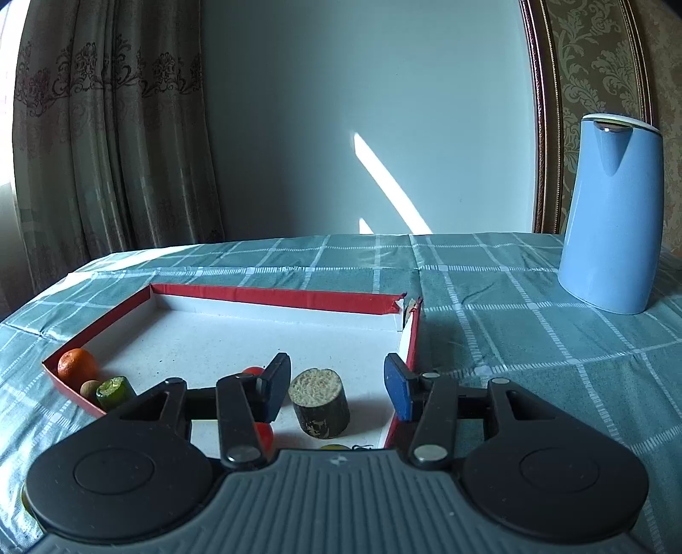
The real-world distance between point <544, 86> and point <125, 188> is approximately 131.2 cm.
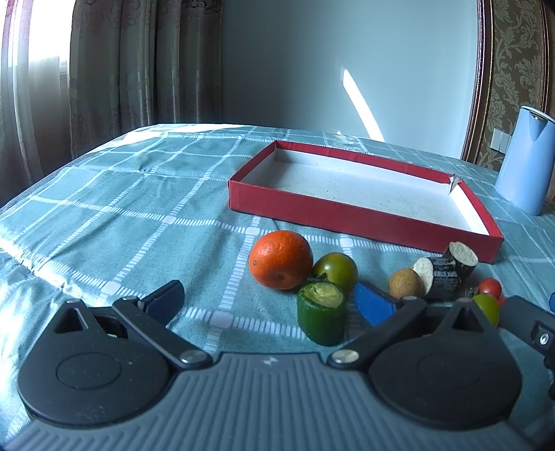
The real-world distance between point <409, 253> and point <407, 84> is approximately 100.2 cm.
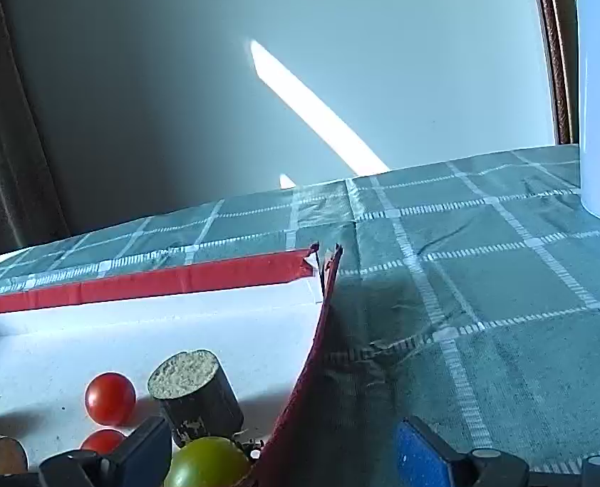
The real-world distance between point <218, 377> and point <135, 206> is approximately 113.8 cm.
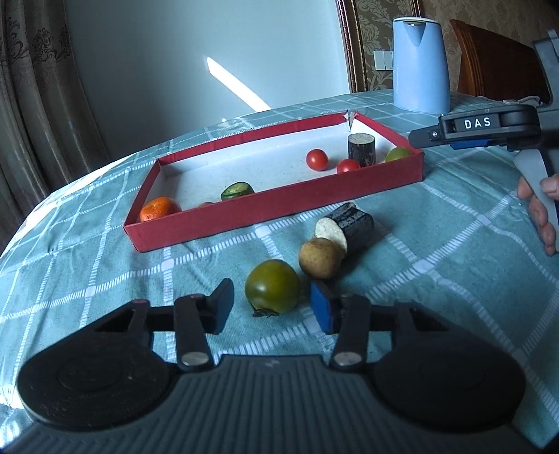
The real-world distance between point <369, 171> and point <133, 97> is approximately 117.5 cm.
